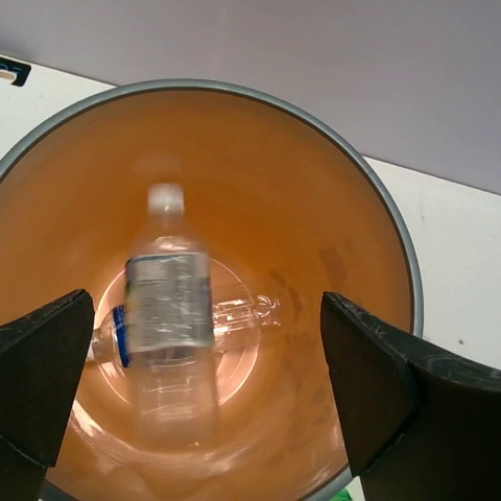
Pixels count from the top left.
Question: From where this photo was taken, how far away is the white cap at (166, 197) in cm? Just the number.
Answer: 31

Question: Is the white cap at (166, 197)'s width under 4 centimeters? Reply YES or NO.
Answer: YES

